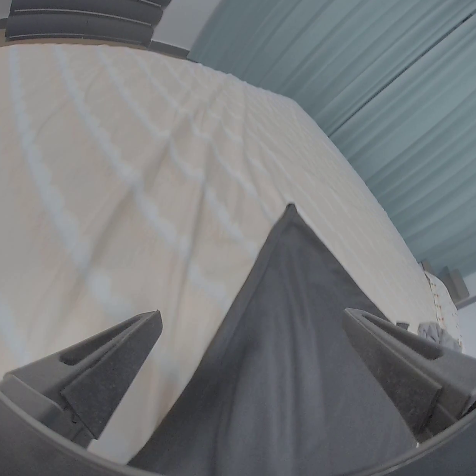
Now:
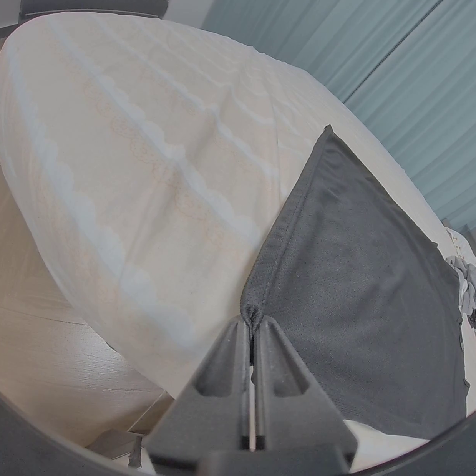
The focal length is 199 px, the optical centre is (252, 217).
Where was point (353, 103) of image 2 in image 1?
[342, 135]
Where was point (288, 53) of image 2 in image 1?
[281, 76]
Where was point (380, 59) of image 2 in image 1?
[376, 92]
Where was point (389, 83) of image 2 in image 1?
[383, 118]
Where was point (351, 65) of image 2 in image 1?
[345, 95]
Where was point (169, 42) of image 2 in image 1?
[91, 91]
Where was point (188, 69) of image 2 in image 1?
[86, 150]
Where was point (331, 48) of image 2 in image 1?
[326, 75]
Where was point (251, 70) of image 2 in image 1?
[202, 121]
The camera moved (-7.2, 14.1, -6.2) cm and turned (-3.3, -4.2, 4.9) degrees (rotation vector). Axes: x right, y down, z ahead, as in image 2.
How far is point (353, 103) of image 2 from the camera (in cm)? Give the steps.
In image 1: (342, 135)
Lens distortion: too large to triangulate
Estimated depth ~ 129.0 cm
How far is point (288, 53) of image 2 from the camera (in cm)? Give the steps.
In image 1: (281, 76)
Lens distortion: too large to triangulate
Estimated depth ~ 131.7 cm
